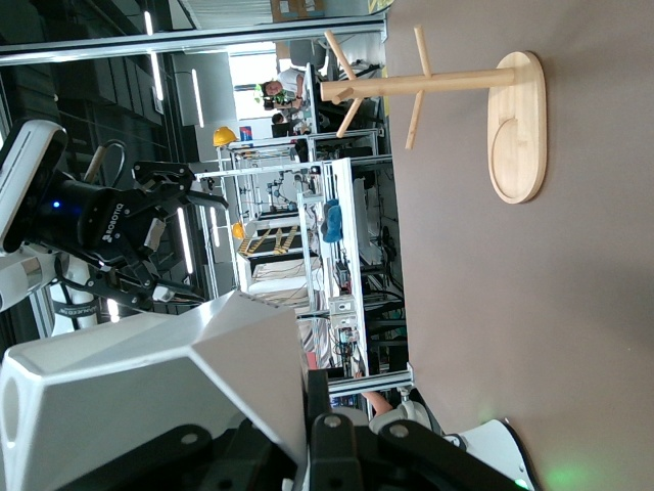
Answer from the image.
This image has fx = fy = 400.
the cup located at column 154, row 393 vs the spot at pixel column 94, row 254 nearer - the cup located at column 154, row 393
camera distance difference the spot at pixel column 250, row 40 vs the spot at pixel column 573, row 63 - 0.714 m
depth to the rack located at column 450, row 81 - 0.571 m
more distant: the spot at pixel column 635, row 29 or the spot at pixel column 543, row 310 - the spot at pixel column 543, row 310
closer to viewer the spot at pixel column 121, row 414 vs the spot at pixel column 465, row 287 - the spot at pixel column 121, row 414
